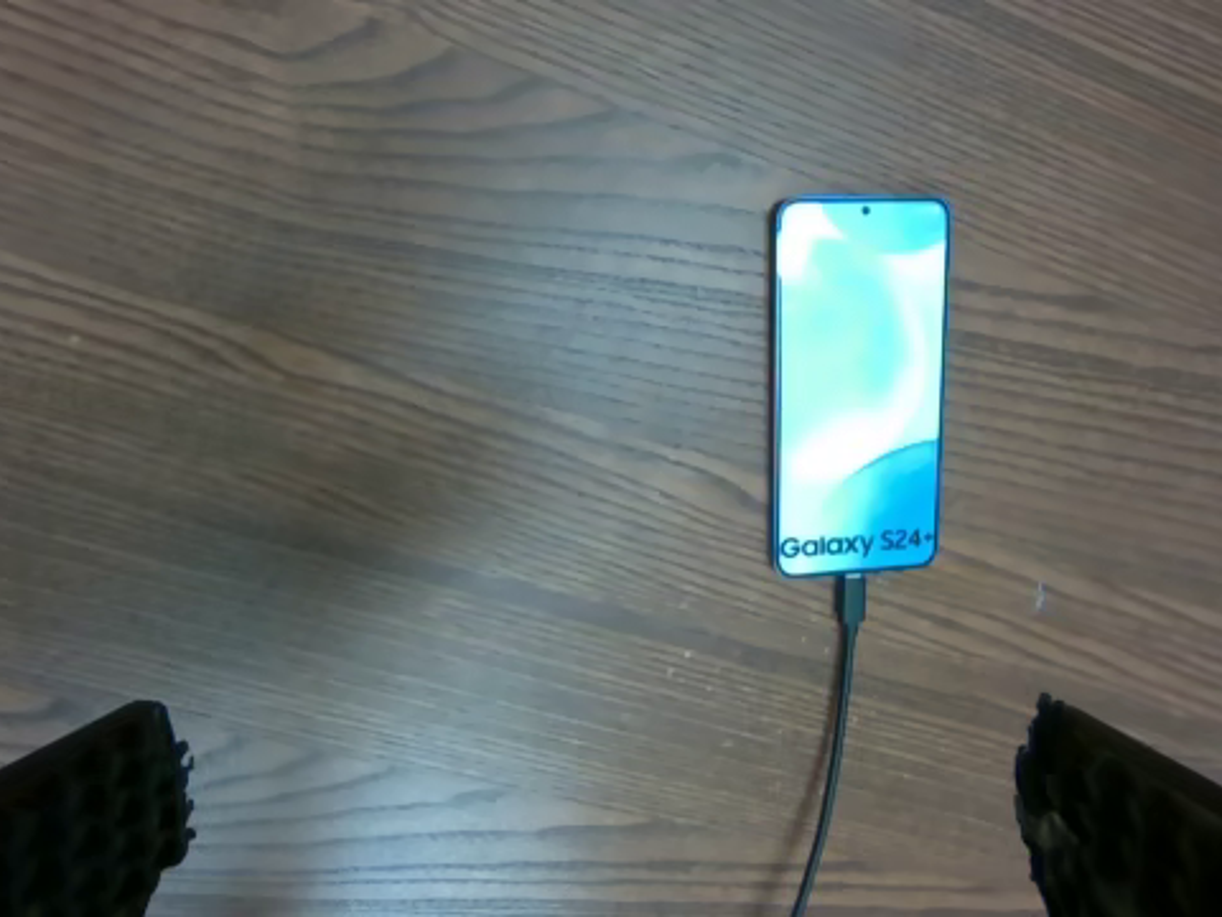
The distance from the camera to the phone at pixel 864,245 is 33 centimetres.
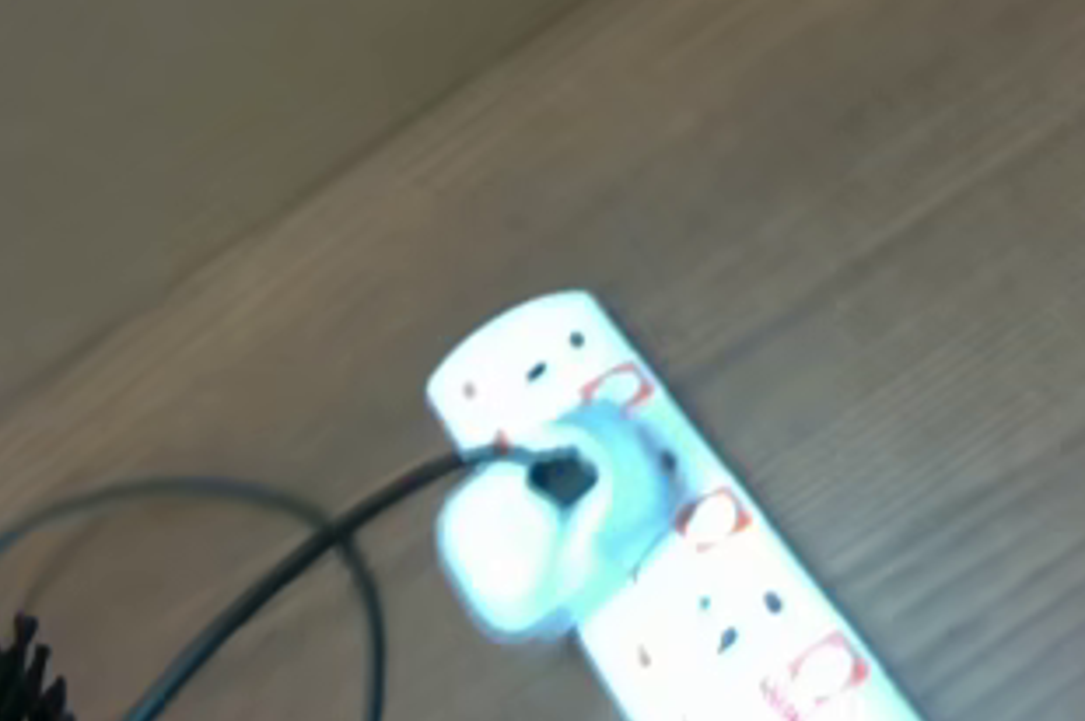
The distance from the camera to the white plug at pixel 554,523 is 33 centimetres.
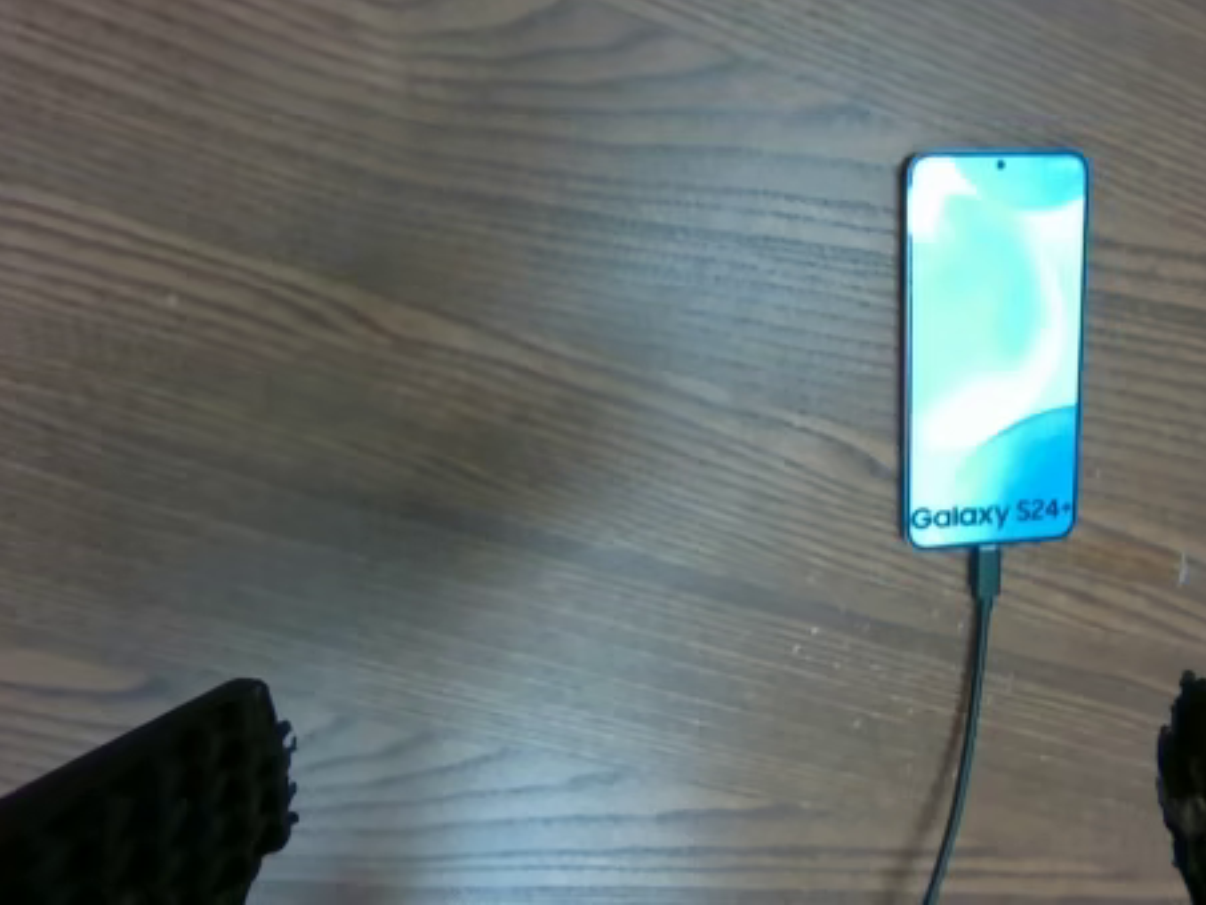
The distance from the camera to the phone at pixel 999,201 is 33 centimetres.
